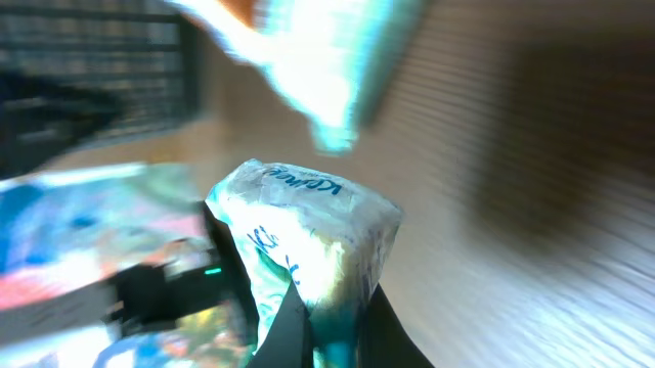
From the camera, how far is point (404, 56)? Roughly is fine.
6 inches.
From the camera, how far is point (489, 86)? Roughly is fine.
5 inches.
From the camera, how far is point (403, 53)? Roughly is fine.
6 inches.
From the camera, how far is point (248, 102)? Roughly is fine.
14 inches.
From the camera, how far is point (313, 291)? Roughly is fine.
3 inches.
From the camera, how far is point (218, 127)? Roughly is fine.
19 inches.
